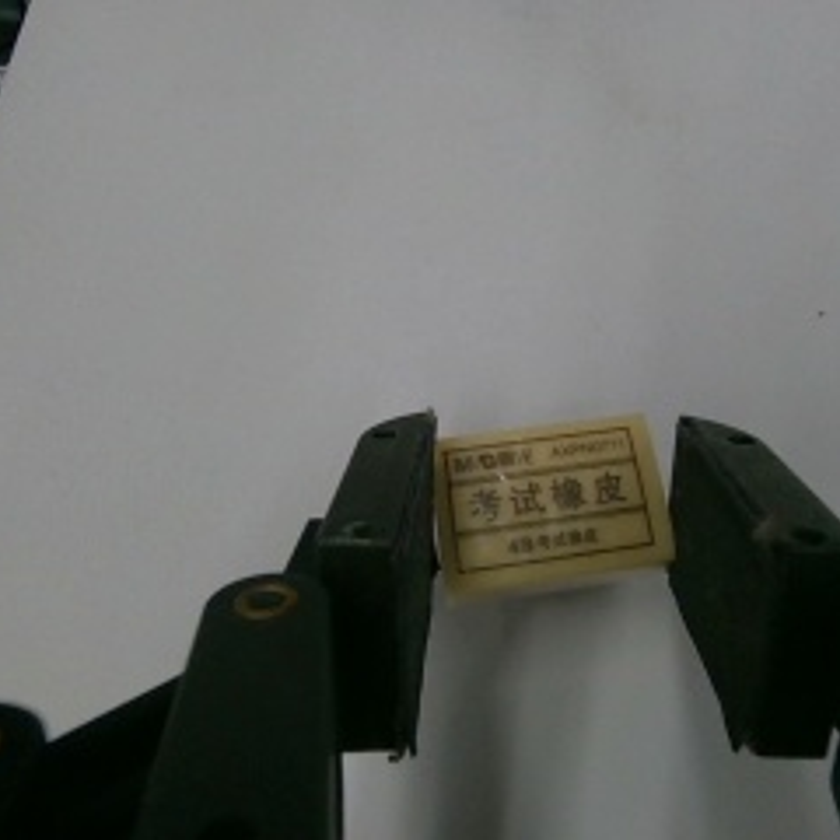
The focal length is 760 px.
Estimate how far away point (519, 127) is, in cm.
14.6
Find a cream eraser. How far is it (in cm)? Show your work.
Location: (554, 516)
Endpoints: (542, 430), (562, 586)
Size in pixels = sqrt((562 - 542)^2 + (586 - 430)^2) = 157 px
True size: about 2.0 cm
Distance from the camera = focal length * true size / size in pixels = 760 * 2.0 / 157 = 9.7 cm
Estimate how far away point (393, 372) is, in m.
0.132
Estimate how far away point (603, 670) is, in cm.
11.8
